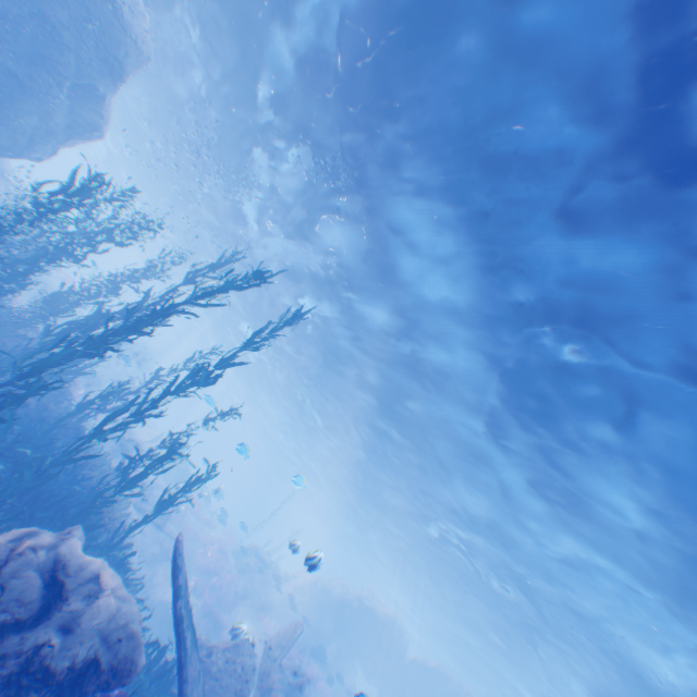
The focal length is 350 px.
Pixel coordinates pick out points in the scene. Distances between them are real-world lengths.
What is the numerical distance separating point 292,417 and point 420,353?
23.6 metres

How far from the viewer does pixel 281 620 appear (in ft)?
77.4

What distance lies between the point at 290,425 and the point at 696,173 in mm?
35656

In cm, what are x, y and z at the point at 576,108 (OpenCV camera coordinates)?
(449, -472, 685)

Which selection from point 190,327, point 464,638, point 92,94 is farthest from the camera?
point 190,327

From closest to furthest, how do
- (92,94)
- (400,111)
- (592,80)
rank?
(592,80) → (400,111) → (92,94)

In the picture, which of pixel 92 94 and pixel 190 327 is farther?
pixel 190 327

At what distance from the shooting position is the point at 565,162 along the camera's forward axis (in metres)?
7.43

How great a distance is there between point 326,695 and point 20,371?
24292mm

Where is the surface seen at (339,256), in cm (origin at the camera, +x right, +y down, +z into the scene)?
(-41, -403, 1525)

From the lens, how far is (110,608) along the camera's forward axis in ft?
17.1

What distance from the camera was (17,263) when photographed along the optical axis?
917cm

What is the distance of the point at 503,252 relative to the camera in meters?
9.49

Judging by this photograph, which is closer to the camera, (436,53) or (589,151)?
(589,151)

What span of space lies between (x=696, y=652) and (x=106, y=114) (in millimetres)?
27494

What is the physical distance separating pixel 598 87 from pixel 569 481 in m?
11.3

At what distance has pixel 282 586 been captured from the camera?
25.3 metres

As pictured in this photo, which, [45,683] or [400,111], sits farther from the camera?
[400,111]

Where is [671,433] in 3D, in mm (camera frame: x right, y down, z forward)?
(7999, 2118, 8633)

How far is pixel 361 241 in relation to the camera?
13656 millimetres

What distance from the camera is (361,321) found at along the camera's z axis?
16609mm

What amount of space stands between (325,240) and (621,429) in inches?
492

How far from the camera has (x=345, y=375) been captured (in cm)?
2086
